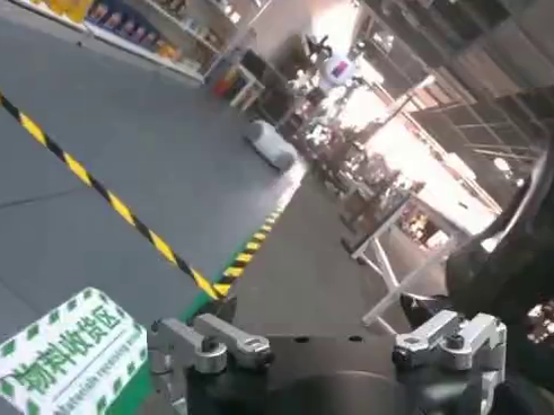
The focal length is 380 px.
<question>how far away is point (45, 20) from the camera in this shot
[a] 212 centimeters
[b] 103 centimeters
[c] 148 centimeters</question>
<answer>a</answer>
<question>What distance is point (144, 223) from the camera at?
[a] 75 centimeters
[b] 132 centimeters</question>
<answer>b</answer>
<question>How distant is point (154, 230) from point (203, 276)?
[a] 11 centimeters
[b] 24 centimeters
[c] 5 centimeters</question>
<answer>b</answer>
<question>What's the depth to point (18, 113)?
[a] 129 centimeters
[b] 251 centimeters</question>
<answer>a</answer>
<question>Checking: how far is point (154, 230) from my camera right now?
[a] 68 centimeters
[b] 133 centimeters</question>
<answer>b</answer>
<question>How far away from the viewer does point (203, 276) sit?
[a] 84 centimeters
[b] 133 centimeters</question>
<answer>b</answer>
